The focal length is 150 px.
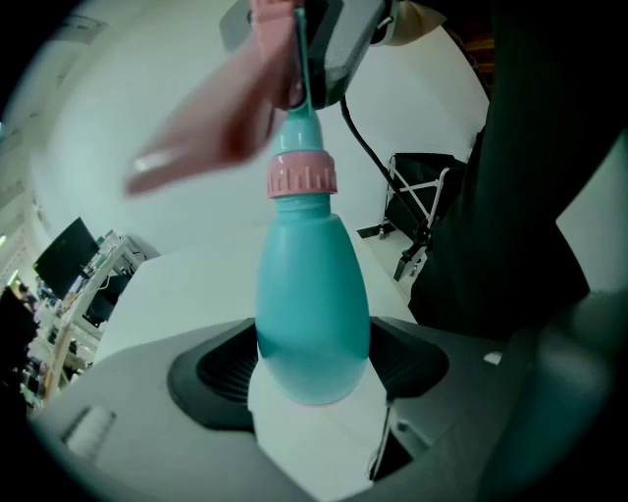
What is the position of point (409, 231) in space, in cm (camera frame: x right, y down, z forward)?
(79.6, -13.3, 110.0)

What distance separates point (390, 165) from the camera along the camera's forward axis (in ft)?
3.194

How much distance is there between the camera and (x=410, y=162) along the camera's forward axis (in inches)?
33.09

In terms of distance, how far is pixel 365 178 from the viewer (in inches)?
42.85

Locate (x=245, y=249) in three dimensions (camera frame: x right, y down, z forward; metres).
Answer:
(-0.168, 0.004, 0.351)

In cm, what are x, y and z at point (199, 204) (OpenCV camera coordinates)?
(-86.2, -33.1, 94.4)

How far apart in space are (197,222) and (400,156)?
1664mm

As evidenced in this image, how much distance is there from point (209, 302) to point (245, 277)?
0.087 metres

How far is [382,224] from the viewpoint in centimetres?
136.8

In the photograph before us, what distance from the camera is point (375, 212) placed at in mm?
1316

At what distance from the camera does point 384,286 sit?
225mm

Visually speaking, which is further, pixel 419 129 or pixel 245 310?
pixel 419 129

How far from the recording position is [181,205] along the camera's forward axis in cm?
90.3

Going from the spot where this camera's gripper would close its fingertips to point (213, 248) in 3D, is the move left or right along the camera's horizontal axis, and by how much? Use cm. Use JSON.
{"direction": "left", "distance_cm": 29.3}

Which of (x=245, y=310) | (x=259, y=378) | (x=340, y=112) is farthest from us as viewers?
(x=340, y=112)

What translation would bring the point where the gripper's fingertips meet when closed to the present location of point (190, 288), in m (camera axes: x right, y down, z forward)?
(-0.285, 0.040, 0.165)

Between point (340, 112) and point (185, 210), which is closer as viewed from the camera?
point (340, 112)

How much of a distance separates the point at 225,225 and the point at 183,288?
0.967 meters

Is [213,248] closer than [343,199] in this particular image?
Yes

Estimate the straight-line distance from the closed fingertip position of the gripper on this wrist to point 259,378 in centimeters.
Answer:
14.2

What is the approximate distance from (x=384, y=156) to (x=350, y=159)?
0.284 m

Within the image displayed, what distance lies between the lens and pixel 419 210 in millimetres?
872

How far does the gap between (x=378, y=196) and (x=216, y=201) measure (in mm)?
1321

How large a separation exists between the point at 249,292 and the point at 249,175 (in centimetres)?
93.7

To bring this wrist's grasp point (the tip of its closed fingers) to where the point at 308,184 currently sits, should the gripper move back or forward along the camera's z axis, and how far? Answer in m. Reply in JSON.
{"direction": "back", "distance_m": 0.053}

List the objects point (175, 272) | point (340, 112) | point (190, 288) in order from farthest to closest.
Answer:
point (340, 112)
point (175, 272)
point (190, 288)

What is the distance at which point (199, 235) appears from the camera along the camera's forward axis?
1104 millimetres
